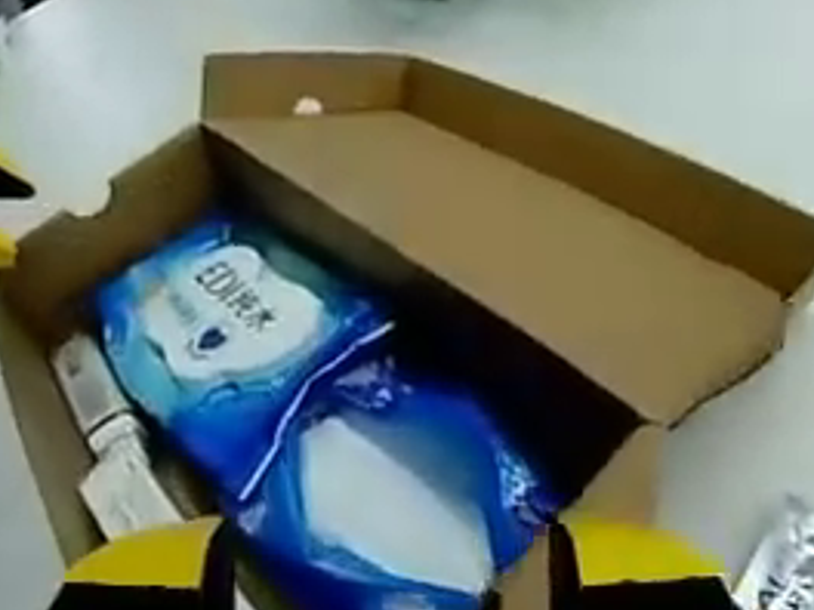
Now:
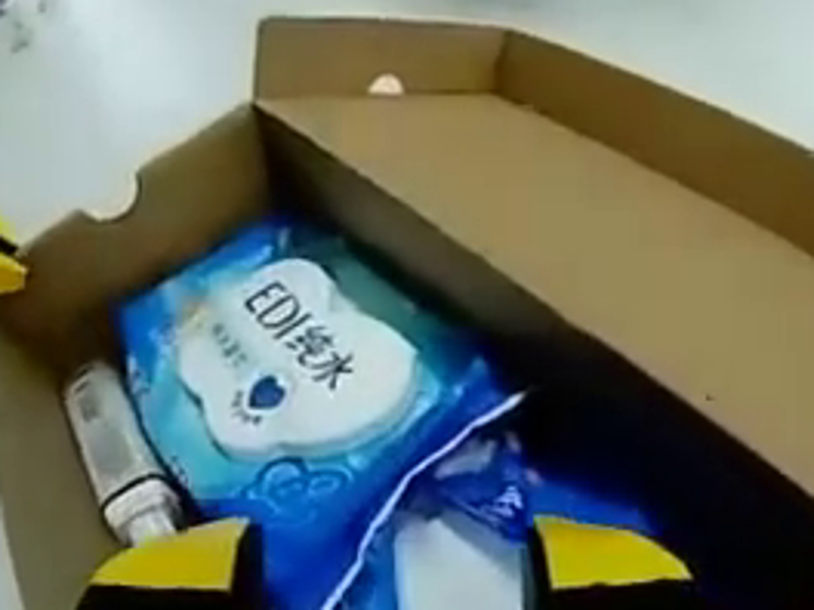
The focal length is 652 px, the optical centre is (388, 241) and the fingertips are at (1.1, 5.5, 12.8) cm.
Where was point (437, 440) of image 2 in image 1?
[331, 357]
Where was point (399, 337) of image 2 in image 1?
[310, 293]
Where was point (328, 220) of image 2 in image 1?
[261, 215]
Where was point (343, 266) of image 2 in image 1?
[272, 248]
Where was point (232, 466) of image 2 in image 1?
[186, 392]
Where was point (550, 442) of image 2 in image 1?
[415, 358]
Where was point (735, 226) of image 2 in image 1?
[598, 210]
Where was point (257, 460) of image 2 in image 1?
[204, 386]
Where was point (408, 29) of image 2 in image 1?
[327, 59]
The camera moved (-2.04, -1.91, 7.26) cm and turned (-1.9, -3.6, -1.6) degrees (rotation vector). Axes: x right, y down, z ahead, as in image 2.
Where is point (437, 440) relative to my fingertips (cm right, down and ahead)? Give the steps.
Same point in image 1: (331, 357)
Lens distortion: small
Corrected for the turn = (331, 357) rotated by (1.9, 3.6, 1.6) degrees = (369, 333)
Parallax in y = 333 - 440 = -107 px
Pixels from centre = 333 - 241 = 92 px
Depth = (focal length * move down - pixels from centre * move ahead) / parallax = (652 * (-1.91) - 92 * 7.26) / (-107) = (-1245.32 - 667.92) / (-107) = -1913.24 / (-107) = 17.9 cm
Right of the camera ~ 1.4 cm
Down from the camera ~ 5.7 cm
From the fingertips = (right, down, depth) - fingertips = (1.4, 5.7, 17.9) - (1.1, 5.5, 12.8) = (0.3, 0.2, 5.1) cm
Between the fingers? no
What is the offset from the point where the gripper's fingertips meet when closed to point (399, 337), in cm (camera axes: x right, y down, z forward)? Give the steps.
Same point in image 1: (310, 293)
Lens distortion: small
Corrected for the turn = (310, 293) rotated by (1.9, 3.6, 1.6) degrees = (350, 269)
Parallax in y = 269 - 337 = -68 px
Pixels from centre = 269 - 241 = 28 px
Depth = (focal length * move down - pixels from centre * move ahead) / parallax = (652 * (-1.91) - 28 * 7.26) / (-68) = (-1245.32 - 203.28) / (-68) = -1448.6 / (-68) = 21.3 cm
Right of the camera = (x - centre x) * depth / focal length = (399 - 388) * 21.3 / 652 = 0.4 cm
Down from the camera = (y - centre y) * depth / focal length = (337 - 241) * 21.3 / 652 = 3.1 cm
From the fingertips = (right, down, depth) - fingertips = (0.4, 3.1, 21.3) - (1.1, 5.5, 12.8) = (-0.7, -2.4, 8.5) cm
Between the fingers? no
